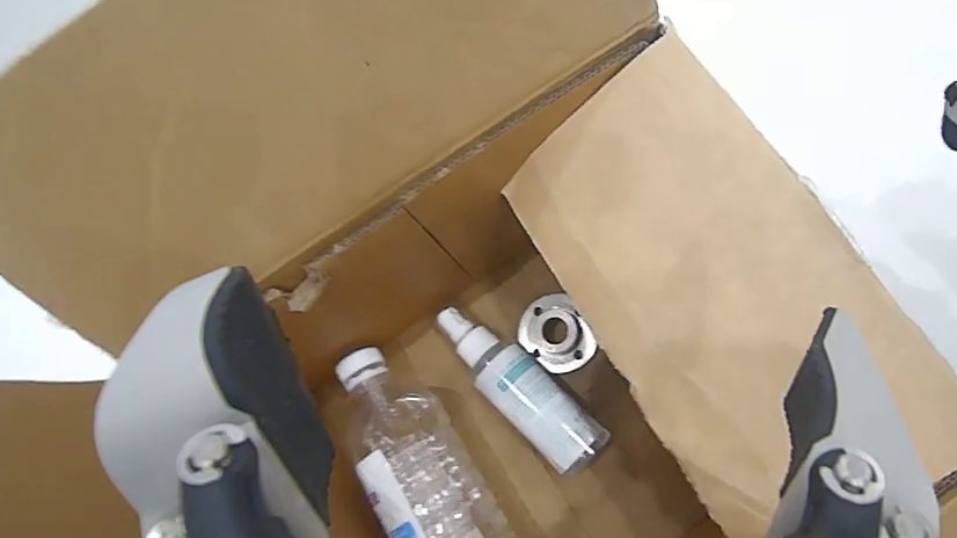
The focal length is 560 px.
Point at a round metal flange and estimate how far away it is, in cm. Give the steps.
Position in the image: (556, 331)
Endpoints: (532, 301), (575, 370)
Apparent span = sqrt((575 - 532)**2 + (370 - 301)**2) = 81 px
Real span ~ 5.7 cm
Distance = focal length * real span / apparent span = 560 * 5.7 / 81 = 39.4 cm
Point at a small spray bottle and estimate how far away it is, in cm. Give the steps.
Position in the image: (525, 393)
Endpoints: (442, 311), (591, 461)
Apparent span = sqrt((591 - 442)**2 + (461 - 311)**2) = 211 px
Real span ~ 14.6 cm
Distance = focal length * real span / apparent span = 560 * 14.6 / 211 = 38.7 cm
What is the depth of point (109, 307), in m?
0.237
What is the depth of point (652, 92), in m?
0.273
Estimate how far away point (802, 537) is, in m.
0.075
